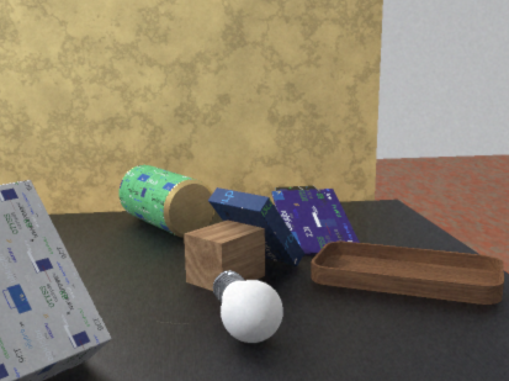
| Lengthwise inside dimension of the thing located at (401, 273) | 16 cm |
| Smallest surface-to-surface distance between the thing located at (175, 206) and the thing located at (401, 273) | 15 cm |
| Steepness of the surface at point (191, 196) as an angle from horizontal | 90° |
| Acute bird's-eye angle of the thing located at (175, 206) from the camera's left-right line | 53° |
